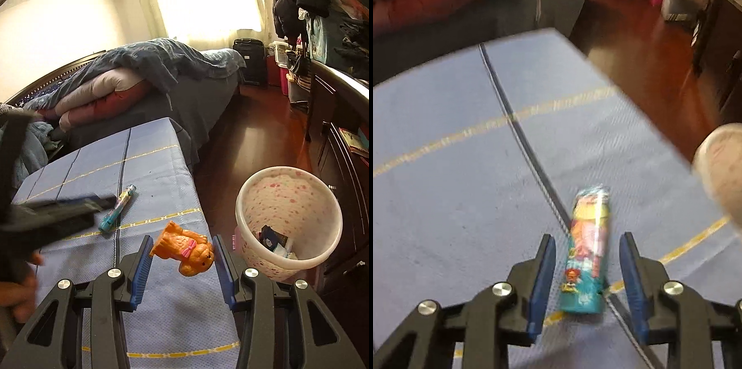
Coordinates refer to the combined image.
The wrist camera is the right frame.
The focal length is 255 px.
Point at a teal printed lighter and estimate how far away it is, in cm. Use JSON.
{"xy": [588, 257], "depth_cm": 13.4}
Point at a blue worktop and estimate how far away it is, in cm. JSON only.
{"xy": [423, 191], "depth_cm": 16.0}
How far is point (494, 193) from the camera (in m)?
0.166
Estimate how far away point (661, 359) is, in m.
0.115
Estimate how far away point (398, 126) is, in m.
0.193
